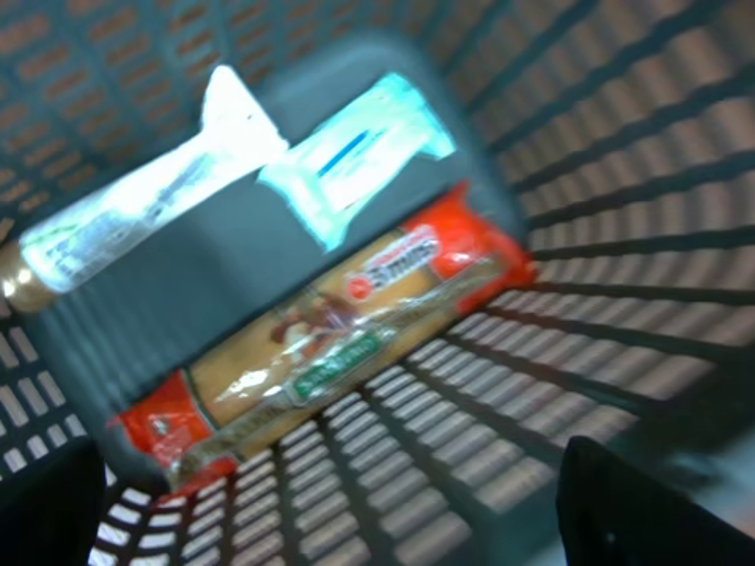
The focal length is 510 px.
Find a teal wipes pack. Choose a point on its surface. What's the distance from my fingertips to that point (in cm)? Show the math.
Where the fingertips would meet: at (317, 464), depth ≈ 9.5 cm
Teal wipes pack: at (337, 170), depth ≈ 36.3 cm
Ahead = object depth - fingertip depth = 36.3 - 9.5 = 26.8 cm
Right of the fingertips ≈ 1.1 cm
Down from the fingertips ≈ -11.4 cm
Distance = √(ahead² + right² + down²) = √(26.8² + 1.1² + (-11.4)²) = 29.1 cm
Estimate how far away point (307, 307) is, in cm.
35.8
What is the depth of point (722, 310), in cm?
21.1
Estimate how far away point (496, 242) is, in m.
0.366
